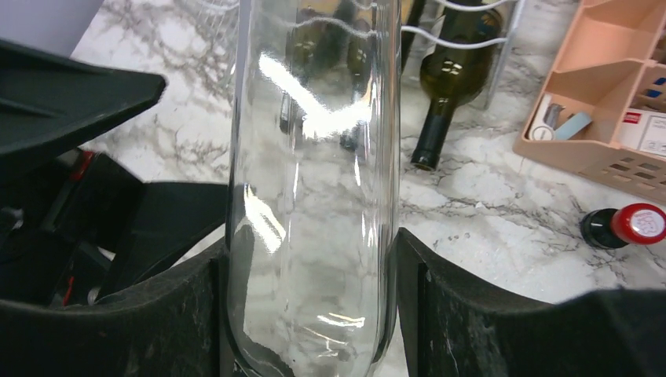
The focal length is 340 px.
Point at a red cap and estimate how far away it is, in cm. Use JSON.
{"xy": [639, 220], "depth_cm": 28.2}
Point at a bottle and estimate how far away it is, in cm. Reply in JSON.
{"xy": [613, 228], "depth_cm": 30.5}
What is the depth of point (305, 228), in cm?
11.9
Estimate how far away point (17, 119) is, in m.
0.117
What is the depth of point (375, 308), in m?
0.118
